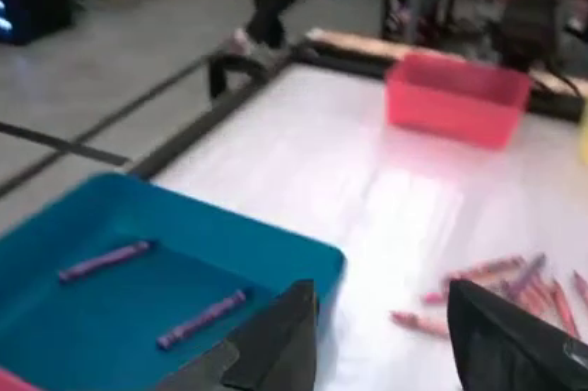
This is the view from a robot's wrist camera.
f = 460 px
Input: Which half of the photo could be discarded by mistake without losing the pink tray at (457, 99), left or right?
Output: Left
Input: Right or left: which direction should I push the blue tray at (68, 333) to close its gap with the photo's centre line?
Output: Right
